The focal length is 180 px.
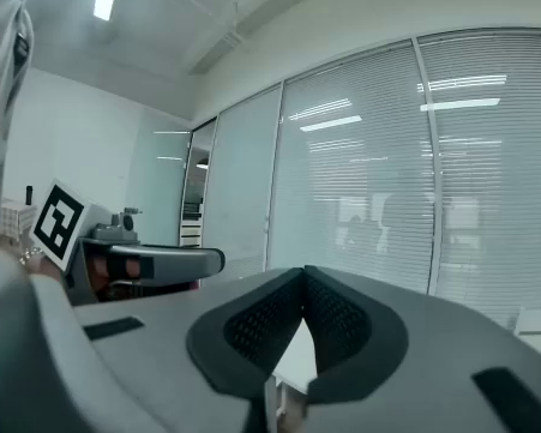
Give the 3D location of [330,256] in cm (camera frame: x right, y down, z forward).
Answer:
(34.9, 24.5, 104.9)

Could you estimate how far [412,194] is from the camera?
0.712m

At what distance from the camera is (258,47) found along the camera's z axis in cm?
168.1

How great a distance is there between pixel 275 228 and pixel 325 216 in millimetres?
430

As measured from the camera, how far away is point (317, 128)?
1.103 metres

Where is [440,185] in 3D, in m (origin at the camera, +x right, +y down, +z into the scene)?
(0.759, -0.111, 0.586)

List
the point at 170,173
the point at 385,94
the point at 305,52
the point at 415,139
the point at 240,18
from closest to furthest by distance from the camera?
1. the point at 415,139
2. the point at 385,94
3. the point at 305,52
4. the point at 240,18
5. the point at 170,173

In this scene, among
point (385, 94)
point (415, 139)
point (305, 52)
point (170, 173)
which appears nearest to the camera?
point (415, 139)

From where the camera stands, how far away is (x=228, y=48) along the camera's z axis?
7.306ft

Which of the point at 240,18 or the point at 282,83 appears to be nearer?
the point at 282,83

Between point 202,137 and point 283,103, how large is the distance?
1.844 meters

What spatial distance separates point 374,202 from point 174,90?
11.926 feet

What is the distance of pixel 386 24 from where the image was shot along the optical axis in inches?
25.19

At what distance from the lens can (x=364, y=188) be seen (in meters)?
0.894

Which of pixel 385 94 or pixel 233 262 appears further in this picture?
pixel 233 262

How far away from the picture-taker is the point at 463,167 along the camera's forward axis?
512mm

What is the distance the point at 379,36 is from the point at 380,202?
1153mm

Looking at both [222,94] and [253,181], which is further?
[222,94]

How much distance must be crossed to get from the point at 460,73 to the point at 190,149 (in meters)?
3.515

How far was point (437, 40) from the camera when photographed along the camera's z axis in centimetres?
44.8

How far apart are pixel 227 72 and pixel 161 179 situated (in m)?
1.933

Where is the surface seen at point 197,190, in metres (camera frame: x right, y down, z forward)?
(-1.144, -0.381, 2.798)

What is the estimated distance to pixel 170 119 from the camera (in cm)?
269.5
